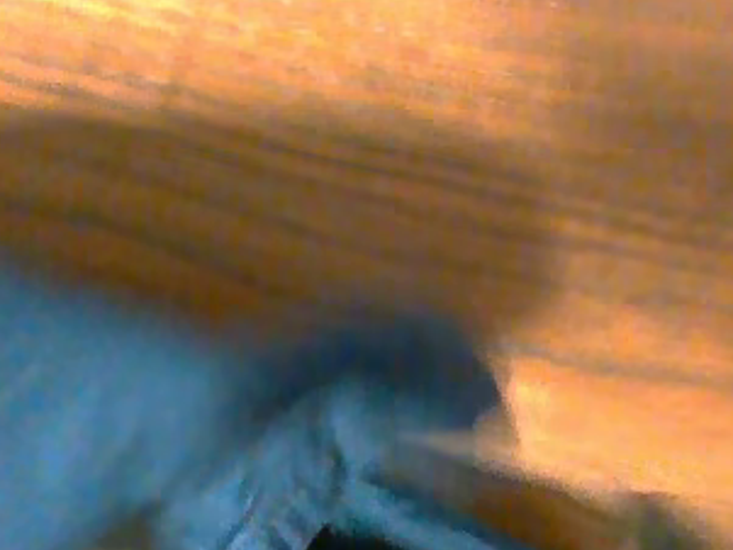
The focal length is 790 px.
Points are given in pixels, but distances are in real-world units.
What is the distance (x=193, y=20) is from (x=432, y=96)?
6.5 cm

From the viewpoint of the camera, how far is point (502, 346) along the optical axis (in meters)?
0.19

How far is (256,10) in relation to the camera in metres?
0.20

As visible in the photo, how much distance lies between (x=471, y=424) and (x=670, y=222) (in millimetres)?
68

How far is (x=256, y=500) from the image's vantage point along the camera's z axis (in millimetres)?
183

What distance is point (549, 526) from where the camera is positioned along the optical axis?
189mm

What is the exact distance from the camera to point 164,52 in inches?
8.05

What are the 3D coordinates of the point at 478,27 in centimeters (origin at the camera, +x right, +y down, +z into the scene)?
(2.8, -6.1, 19.5)

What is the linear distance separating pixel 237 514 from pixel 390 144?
0.314ft

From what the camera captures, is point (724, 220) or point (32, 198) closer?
point (724, 220)

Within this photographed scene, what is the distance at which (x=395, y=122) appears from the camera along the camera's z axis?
0.20m

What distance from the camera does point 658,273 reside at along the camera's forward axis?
0.19 meters

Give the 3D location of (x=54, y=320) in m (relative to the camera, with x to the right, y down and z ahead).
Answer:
(-0.077, 0.011, 0.198)

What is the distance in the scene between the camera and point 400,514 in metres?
0.18

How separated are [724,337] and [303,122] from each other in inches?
4.53

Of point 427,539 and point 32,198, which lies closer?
point 427,539

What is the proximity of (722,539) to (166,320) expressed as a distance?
0.476ft

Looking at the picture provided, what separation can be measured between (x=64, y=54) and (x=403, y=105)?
0.296 ft

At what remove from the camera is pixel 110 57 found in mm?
206

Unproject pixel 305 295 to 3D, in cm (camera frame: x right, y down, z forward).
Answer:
(-1.5, 0.5, 19.8)
